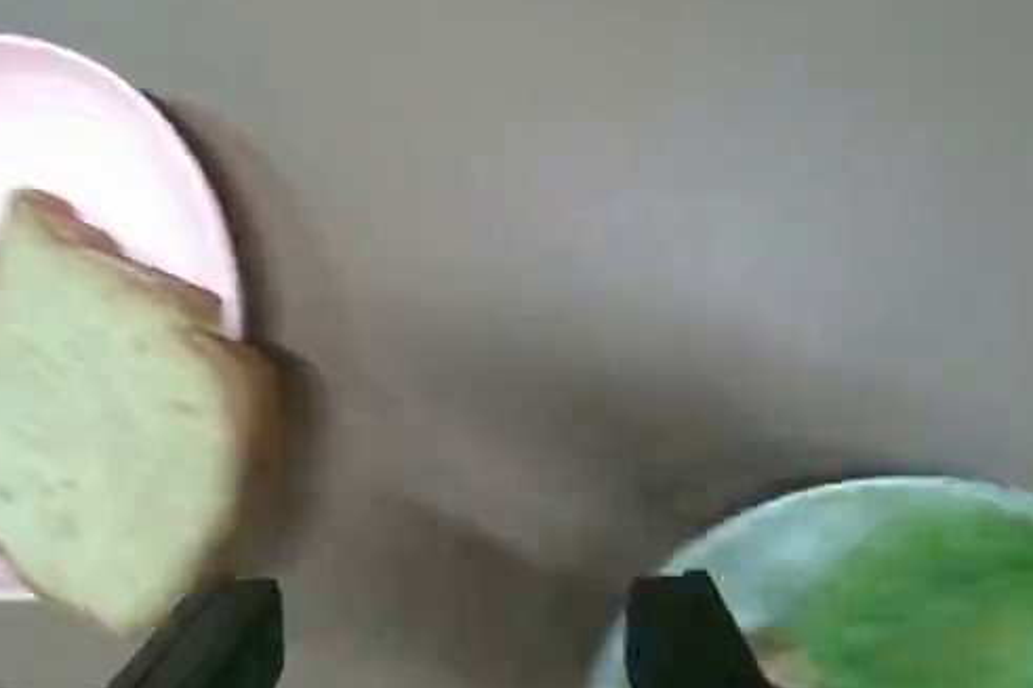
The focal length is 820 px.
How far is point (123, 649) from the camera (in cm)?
31.1
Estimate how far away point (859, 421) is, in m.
0.251
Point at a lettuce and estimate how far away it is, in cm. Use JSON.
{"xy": [979, 604], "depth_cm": 21.8}
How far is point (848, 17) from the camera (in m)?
0.248
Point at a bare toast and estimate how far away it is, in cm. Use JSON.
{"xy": [80, 411], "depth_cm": 26.1}
